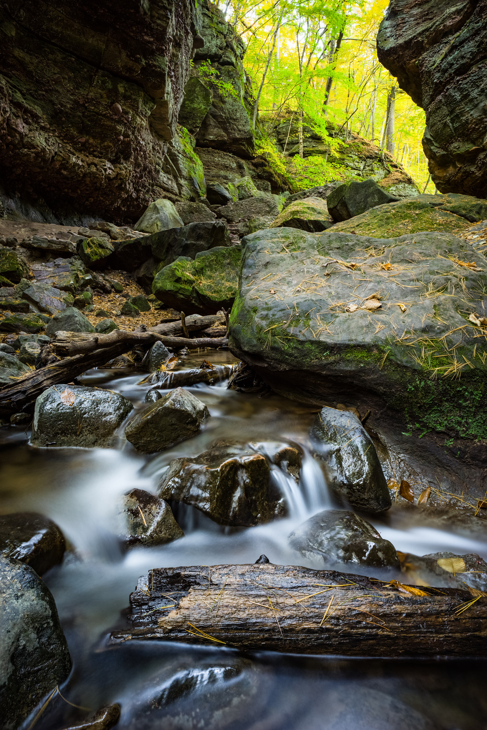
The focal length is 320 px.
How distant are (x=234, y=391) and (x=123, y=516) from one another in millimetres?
2502

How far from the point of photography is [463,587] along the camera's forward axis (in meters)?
1.88

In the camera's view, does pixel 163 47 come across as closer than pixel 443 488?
No

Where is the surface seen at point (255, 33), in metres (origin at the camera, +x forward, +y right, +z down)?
(18.39, 0.70, -19.18)

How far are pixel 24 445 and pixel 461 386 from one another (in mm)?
4244

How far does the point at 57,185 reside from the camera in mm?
9805

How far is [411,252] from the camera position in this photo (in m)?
4.02

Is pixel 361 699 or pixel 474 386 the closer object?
pixel 361 699

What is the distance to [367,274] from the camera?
391 cm

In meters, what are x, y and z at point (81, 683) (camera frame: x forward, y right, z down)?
(1.49, -0.76, 1.49)

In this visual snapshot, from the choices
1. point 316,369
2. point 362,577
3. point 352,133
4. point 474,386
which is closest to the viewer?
point 362,577

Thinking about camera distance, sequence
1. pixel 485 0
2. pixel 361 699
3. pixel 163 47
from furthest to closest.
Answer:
pixel 163 47, pixel 485 0, pixel 361 699

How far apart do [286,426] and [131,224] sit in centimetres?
1210

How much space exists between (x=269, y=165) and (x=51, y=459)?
67.6ft

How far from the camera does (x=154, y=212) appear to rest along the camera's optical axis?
11.7m

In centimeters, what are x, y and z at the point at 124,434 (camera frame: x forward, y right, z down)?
(346, -130, 76)

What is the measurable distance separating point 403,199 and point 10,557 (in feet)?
28.9

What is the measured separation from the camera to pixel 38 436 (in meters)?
3.32

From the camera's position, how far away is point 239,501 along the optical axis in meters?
2.55

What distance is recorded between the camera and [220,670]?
154 centimetres

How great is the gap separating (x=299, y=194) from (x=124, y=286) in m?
6.88

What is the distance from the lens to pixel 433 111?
7.06m

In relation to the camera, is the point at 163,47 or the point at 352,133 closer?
the point at 163,47
